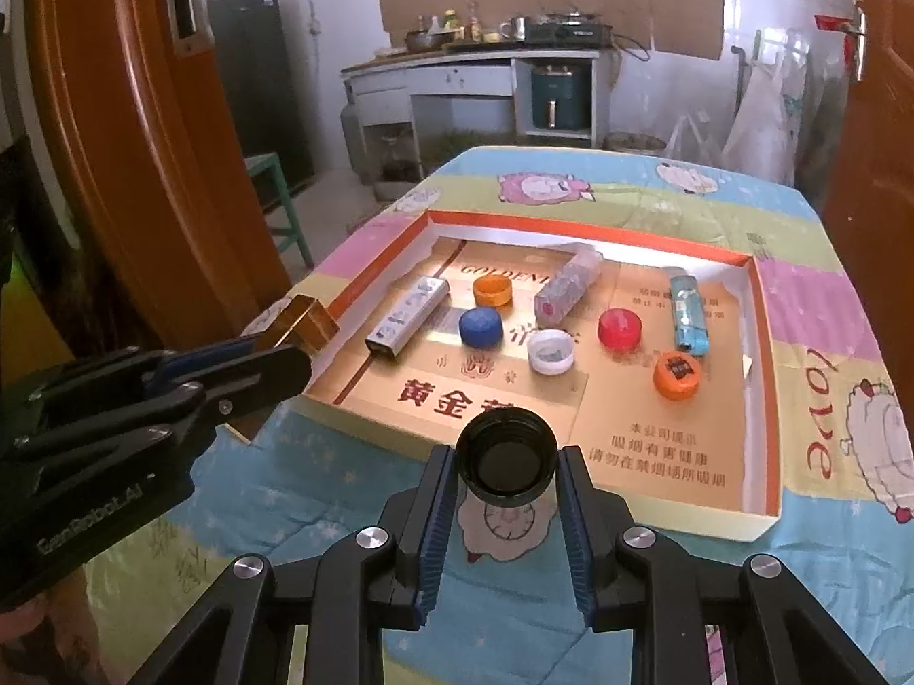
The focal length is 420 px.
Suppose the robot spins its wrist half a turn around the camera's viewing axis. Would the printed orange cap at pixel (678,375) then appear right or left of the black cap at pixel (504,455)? left
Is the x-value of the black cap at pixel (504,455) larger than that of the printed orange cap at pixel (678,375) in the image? no
